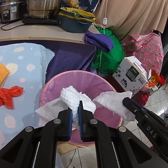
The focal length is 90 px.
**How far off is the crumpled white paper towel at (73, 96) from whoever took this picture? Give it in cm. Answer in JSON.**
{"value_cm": 11.5}

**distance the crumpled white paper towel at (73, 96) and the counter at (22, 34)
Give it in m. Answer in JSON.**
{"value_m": 0.508}

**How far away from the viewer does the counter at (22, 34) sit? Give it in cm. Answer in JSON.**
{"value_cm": 37.7}

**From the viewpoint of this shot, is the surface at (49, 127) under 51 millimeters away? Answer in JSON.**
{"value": false}

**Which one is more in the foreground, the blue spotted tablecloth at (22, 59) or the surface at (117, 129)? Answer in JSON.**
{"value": "surface at (117, 129)"}

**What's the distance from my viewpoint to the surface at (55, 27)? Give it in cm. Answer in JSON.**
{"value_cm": 51.8}

